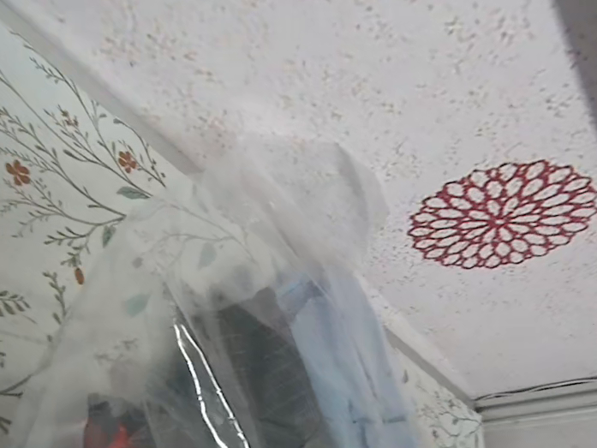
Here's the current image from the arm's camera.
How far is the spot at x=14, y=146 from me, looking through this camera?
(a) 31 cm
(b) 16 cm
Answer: (a)
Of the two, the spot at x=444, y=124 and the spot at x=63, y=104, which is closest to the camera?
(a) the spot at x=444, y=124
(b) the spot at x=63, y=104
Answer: (b)
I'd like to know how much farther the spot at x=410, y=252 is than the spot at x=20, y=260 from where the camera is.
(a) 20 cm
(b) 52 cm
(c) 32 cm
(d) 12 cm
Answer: (c)
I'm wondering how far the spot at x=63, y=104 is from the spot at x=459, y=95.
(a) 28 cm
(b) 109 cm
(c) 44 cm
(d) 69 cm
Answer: (a)
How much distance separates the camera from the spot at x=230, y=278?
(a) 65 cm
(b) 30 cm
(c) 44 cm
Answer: (c)
